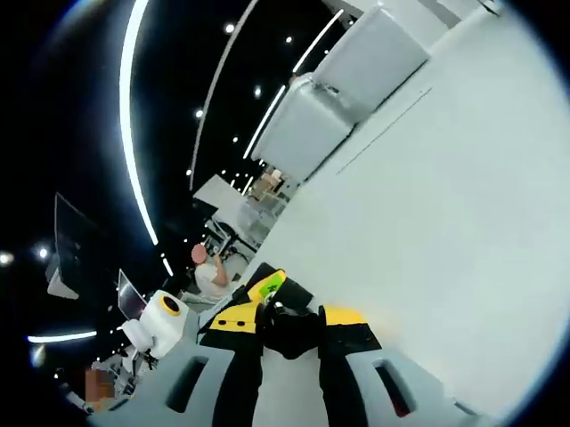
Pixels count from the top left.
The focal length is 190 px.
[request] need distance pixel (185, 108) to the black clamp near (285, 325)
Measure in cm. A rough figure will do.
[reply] 349cm
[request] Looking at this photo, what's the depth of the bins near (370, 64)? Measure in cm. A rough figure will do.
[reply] 42cm
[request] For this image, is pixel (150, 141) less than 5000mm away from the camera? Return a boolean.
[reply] true
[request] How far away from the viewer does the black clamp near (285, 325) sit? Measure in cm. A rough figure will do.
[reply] 9cm
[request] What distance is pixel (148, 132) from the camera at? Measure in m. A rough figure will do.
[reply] 2.08m
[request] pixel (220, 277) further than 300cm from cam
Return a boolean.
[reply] false
